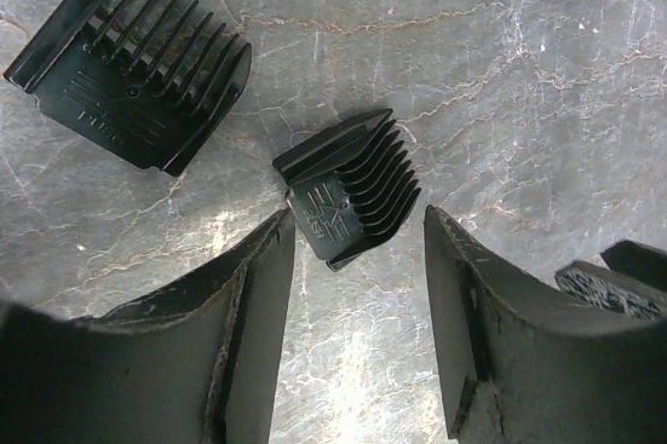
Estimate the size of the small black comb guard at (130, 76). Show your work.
Actual span ≈ 4.7 cm
Endpoints: (83, 134), (191, 2)
Span in the image = sqrt((191 - 83)^2 + (134 - 2)^2) = 171 px
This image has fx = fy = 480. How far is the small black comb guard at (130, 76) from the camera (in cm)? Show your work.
Distance = focal length * actual span / span in the image = 480 * 4.7 / 171 = 13.2 cm
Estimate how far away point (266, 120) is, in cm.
15.8
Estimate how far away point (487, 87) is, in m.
0.200
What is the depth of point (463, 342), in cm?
9.4
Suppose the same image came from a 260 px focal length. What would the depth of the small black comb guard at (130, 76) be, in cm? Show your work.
Distance = focal length * actual span / span in the image = 260 * 4.7 / 171 = 7.1 cm
